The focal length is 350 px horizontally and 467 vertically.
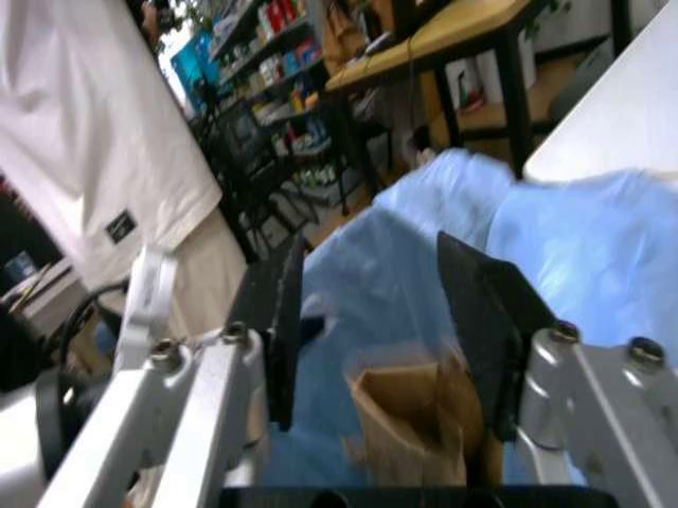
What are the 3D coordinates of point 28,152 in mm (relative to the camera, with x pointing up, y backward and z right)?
(122, -546, -500)

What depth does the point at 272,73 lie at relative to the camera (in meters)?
2.87

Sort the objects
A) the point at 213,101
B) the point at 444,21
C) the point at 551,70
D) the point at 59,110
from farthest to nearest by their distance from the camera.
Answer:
1. the point at 213,101
2. the point at 551,70
3. the point at 444,21
4. the point at 59,110

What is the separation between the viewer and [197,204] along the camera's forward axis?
0.65 meters

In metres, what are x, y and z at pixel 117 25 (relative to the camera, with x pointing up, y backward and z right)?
(0.283, -0.560, -0.365)

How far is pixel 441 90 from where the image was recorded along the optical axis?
6.958 ft

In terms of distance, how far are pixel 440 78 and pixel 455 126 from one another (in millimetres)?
251

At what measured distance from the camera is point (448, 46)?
1082 mm

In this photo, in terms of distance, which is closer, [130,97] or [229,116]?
[130,97]

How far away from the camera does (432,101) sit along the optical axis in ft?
7.33

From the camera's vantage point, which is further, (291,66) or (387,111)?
(291,66)

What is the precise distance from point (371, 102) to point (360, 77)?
47.2 cm

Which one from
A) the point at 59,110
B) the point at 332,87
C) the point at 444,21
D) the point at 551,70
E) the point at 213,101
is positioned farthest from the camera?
the point at 213,101

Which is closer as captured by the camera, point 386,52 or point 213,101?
point 386,52

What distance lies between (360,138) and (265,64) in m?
1.54

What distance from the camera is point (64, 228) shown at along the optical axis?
595 millimetres

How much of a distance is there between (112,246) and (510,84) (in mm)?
1051

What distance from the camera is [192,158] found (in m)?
0.64

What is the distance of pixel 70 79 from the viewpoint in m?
0.53

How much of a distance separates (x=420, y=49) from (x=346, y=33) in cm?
84.3

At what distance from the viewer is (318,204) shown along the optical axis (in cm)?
287.8

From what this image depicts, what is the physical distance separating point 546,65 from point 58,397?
306.8cm

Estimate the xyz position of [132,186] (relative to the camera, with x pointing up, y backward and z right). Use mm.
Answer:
(89, -597, -359)
